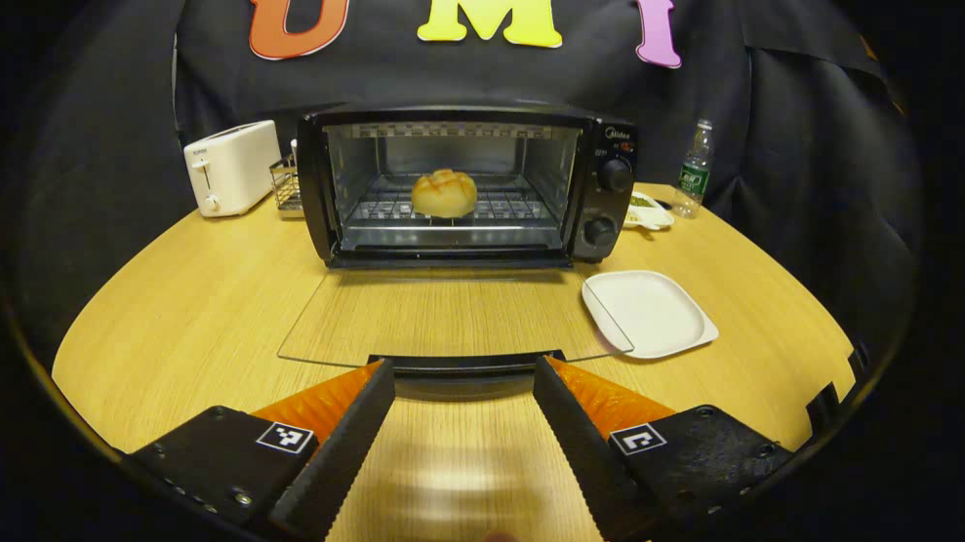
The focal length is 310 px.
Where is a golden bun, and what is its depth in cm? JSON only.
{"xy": [444, 193], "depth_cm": 32.0}
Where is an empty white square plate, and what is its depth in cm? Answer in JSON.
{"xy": [650, 314], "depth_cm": 26.7}
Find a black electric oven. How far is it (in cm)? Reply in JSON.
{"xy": [606, 168], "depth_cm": 26.4}
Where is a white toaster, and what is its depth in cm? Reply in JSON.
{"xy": [230, 166], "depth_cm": 37.7}
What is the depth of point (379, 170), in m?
0.46
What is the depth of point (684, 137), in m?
0.65
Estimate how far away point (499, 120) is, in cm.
24.7
